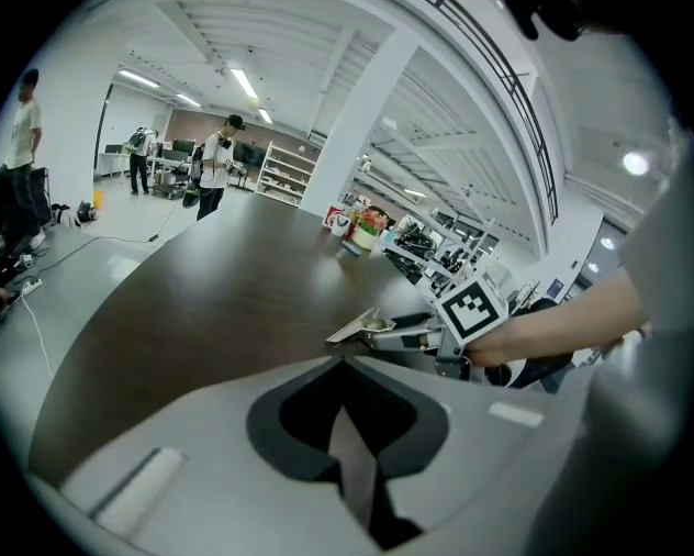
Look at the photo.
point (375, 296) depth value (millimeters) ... 450
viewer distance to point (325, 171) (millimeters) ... 972
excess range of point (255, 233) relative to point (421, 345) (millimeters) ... 205
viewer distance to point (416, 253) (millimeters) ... 1668
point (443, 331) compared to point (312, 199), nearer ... point (443, 331)
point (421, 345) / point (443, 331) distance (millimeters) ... 41
